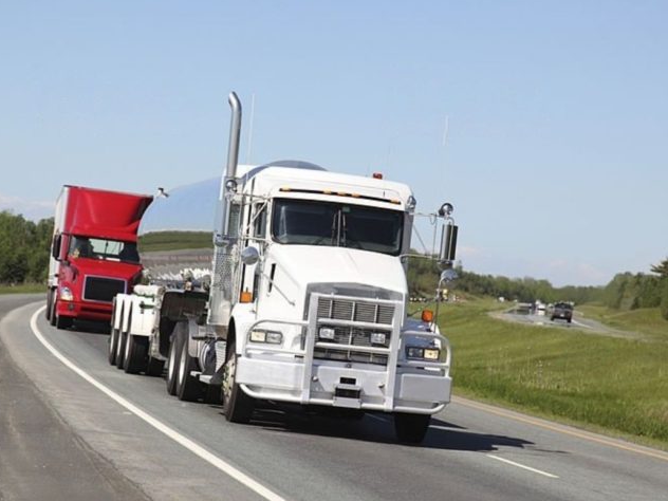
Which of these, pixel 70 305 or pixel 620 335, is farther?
pixel 620 335

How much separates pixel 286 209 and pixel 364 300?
2.14 meters

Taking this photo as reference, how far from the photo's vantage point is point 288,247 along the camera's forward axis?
58.1 ft

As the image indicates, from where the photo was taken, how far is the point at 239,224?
1925 centimetres

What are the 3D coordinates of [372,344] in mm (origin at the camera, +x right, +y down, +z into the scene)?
(491, 1192, 16680)

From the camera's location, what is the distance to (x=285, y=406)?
826 inches

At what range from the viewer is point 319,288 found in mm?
16643

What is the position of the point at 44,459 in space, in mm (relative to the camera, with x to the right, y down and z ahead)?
(-2738, 1978, 12303)

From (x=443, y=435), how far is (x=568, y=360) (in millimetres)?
44117

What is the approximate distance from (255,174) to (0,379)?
17.6 feet

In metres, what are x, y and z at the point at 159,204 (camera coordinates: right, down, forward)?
(-3.77, -0.99, 28.06)

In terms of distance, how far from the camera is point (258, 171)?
1904 centimetres

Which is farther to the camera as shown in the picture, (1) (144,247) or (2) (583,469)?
(1) (144,247)

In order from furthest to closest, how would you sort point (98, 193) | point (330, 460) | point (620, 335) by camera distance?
point (620, 335) → point (98, 193) → point (330, 460)

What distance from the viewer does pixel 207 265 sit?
833 inches

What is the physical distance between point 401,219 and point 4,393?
20.0 ft

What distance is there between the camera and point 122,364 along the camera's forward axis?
84.5 feet

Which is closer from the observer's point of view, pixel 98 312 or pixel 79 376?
pixel 79 376

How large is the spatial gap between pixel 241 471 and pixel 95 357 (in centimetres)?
1615

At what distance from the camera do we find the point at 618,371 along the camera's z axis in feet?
182

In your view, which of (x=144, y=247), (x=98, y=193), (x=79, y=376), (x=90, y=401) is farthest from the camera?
(x=98, y=193)

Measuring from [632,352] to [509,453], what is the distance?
1814 inches

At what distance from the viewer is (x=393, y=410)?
54.5 ft
